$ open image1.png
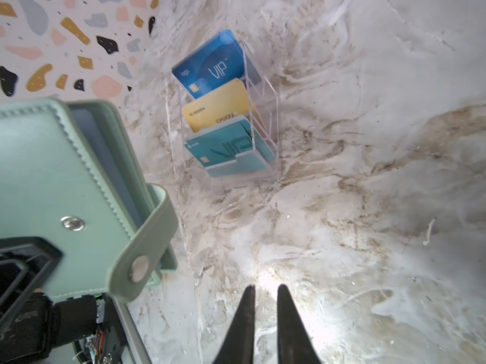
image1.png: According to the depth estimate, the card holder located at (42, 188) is 3.5 inches from the camera.
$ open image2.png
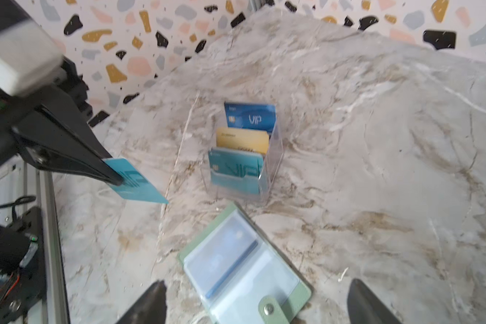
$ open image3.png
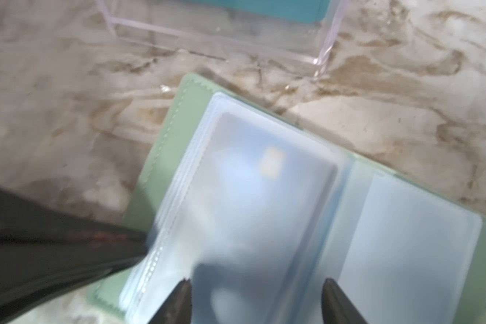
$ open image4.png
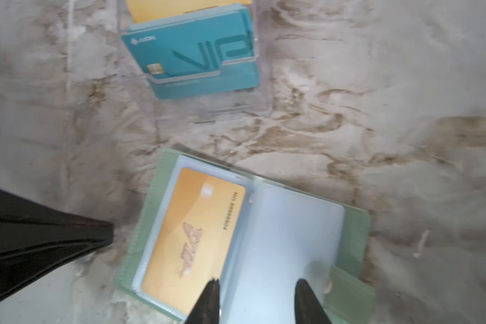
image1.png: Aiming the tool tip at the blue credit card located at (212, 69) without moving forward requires 2.1 inches left and 3.4 inches up.
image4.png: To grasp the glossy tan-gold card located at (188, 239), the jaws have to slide left.
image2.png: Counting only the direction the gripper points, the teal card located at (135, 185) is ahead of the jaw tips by 4.8 inches.
